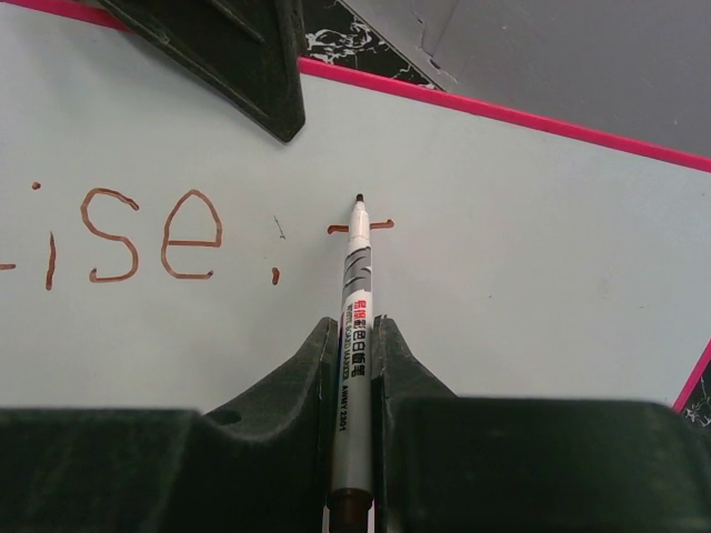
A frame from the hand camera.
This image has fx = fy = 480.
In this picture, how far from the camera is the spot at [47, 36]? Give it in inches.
7.2 in
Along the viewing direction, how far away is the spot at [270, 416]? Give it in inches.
2.9 in
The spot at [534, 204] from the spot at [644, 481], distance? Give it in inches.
7.7 in
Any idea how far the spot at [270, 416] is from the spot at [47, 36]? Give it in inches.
7.1 in
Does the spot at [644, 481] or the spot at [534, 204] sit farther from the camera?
the spot at [534, 204]
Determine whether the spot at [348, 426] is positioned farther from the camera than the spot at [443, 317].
no
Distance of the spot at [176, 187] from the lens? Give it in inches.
8.0 in
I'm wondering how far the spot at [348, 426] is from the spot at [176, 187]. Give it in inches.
5.4 in
